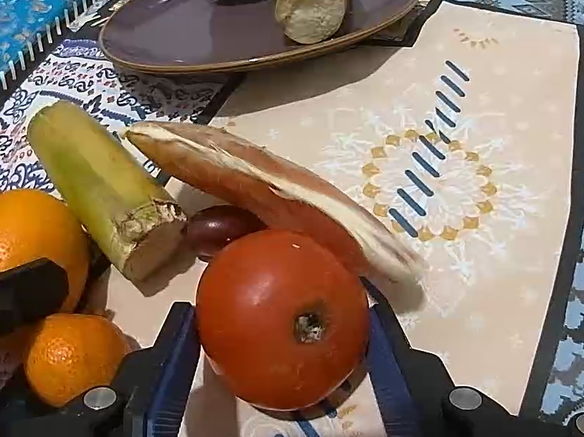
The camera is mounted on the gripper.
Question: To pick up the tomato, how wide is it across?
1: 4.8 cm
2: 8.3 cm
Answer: 1

